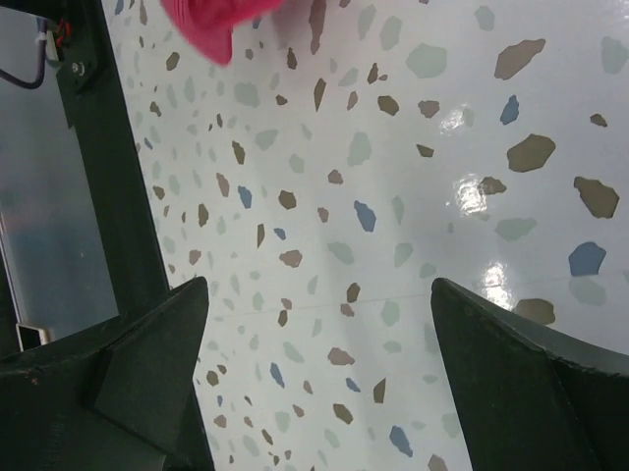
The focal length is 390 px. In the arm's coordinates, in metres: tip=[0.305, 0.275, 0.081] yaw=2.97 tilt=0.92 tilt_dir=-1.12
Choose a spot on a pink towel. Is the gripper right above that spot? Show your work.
Pink towel: pixel (206, 22)
Where the gripper would land: (406, 255)
Error right in the image ≈ -0.075 m
Error up in the image ≈ 0.115 m
Image right, in the arm's axes = (cos(yaw), sin(yaw)) = (cos(2.97), sin(2.97)) = (-0.985, 0.171)
Image up, in the arm's axes = (-sin(yaw), cos(yaw)) = (-0.171, -0.985)
Move = error right × image right + error up × image up = -0.075 × (-0.985, 0.171) + 0.115 × (-0.171, -0.985) = (0.054, -0.126) m
Target = tip + move = (0.305, 0.275) + (0.054, -0.126) = (0.359, 0.149) m
Distance to move = √(0.054² + (-0.126)²) = 0.137 m
Lined up (within 0.02 m)? 0.137 ≥ 0.02, so no
